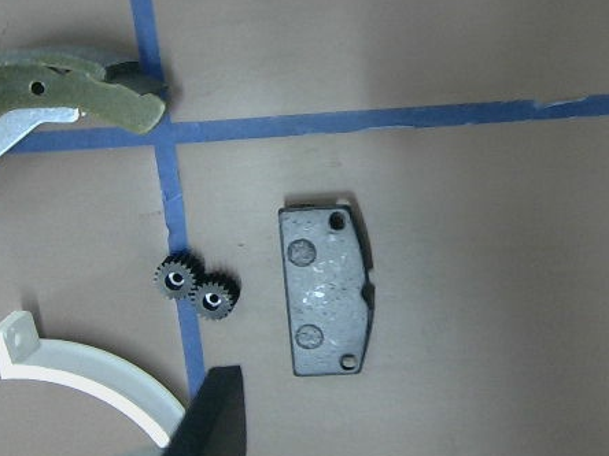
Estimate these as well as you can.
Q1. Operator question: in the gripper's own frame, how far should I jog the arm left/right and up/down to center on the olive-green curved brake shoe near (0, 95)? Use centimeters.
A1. 18.5 cm left, 6.7 cm up

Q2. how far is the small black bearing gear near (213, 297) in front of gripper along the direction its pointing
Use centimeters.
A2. 15.4 cm

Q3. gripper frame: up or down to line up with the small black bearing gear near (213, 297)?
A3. down

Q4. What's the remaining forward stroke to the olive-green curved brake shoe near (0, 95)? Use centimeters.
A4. 13.1 cm

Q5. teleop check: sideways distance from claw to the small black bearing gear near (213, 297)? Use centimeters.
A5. 9.9 cm left

